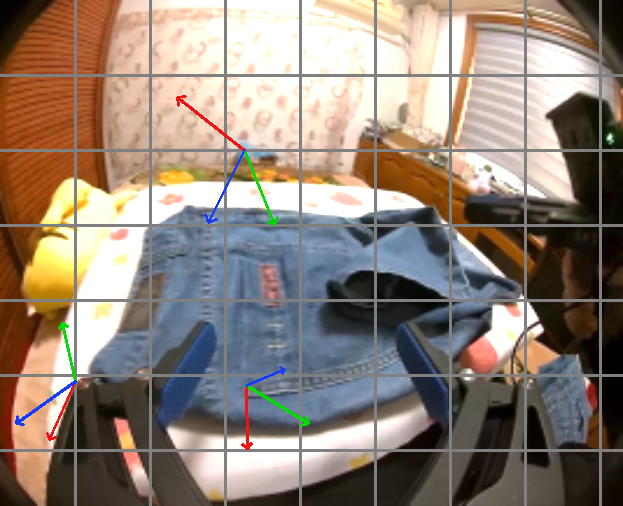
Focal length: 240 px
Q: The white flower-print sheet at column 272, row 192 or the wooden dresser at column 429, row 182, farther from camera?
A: the wooden dresser
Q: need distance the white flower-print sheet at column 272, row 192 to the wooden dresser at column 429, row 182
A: 145.7 centimetres
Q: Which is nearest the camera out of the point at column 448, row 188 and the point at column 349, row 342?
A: the point at column 349, row 342
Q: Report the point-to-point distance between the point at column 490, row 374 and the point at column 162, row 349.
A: 33.0 centimetres
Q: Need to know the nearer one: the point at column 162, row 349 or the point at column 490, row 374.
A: the point at column 162, row 349
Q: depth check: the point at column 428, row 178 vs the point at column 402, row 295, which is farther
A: the point at column 428, row 178
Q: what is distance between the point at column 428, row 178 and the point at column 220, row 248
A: 167.4 centimetres
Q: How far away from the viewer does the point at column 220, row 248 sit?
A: 22.7 centimetres
